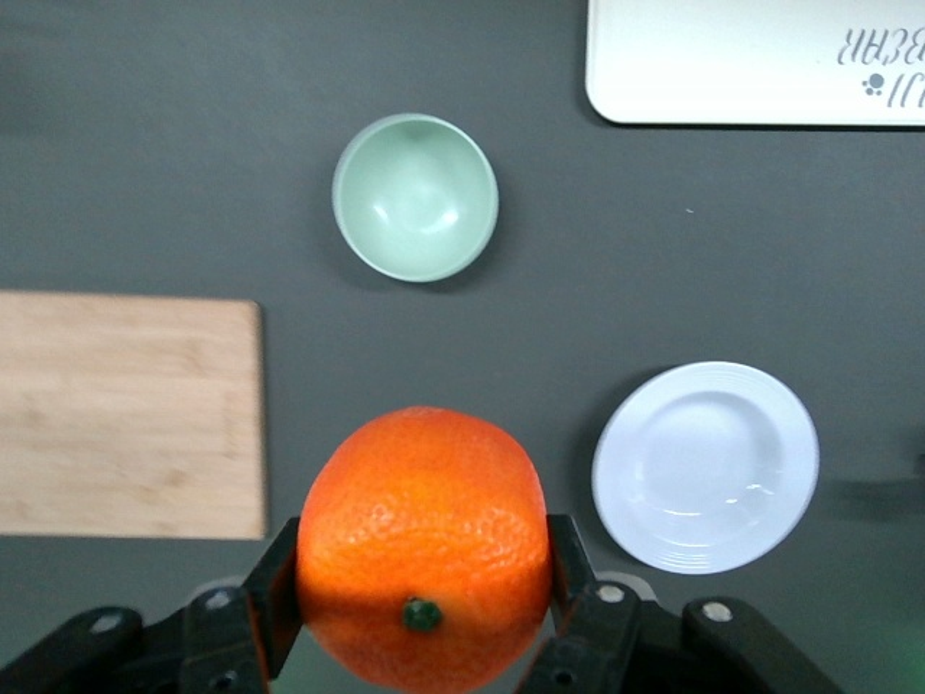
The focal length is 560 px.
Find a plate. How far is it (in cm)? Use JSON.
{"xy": [704, 464], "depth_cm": 57.0}
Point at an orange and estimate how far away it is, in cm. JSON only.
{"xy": [425, 548], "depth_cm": 11.9}
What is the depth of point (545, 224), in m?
0.53
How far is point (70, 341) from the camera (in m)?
0.52
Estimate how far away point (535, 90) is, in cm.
50.6
